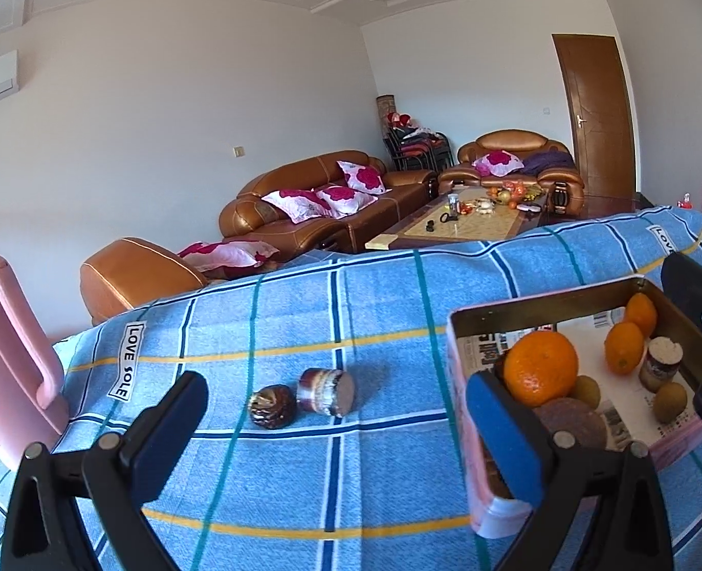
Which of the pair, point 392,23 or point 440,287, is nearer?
point 440,287

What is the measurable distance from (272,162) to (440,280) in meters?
2.820

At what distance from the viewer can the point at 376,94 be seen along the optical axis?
3.879m

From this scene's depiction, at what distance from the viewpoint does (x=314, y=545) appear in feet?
0.407

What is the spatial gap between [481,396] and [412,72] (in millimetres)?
4611

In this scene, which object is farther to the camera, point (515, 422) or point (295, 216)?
point (295, 216)

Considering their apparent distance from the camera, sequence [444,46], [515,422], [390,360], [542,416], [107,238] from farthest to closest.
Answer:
[444,46] > [107,238] > [390,360] > [542,416] > [515,422]

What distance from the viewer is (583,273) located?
241 millimetres

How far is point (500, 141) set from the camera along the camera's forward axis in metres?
3.089

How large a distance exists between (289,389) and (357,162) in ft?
10.958

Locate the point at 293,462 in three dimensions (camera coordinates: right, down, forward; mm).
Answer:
(-37, 116, 180)

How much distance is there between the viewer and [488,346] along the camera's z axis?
0.227 m

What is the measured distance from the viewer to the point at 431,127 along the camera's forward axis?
12.395ft

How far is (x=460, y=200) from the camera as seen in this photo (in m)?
1.878

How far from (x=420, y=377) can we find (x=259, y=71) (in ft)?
10.506

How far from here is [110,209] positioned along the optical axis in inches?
64.25

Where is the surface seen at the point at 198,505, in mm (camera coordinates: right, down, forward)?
(-98, 146, 151)
